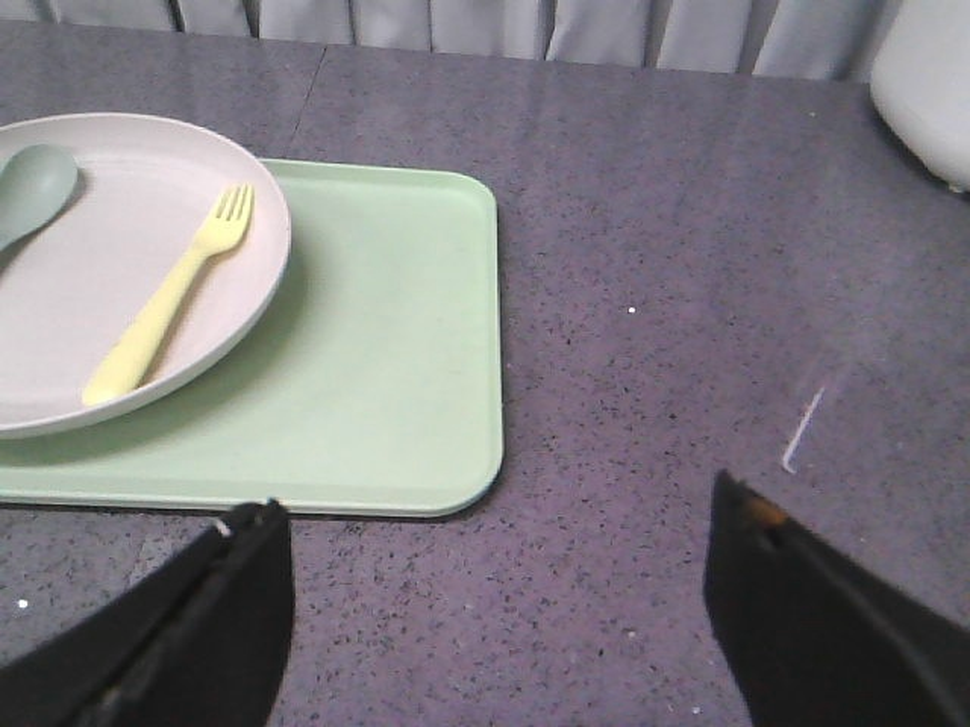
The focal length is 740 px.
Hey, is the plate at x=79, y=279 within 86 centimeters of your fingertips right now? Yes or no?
yes

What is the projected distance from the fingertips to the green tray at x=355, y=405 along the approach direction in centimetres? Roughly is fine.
23

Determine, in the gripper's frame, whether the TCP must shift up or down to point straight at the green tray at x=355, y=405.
down

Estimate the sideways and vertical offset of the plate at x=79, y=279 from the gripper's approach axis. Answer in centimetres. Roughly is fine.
22 to the left, 4 down

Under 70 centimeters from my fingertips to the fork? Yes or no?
yes

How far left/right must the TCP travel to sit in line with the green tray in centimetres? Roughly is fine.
7 to the left

